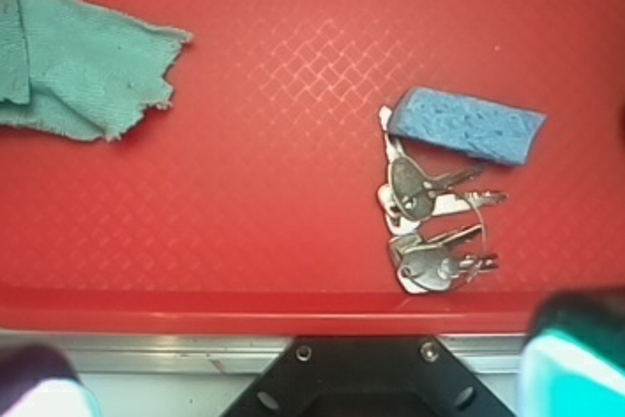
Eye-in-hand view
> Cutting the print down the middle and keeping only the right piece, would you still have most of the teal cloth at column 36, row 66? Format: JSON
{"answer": "no"}
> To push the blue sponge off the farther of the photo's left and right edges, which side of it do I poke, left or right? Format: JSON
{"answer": "right"}
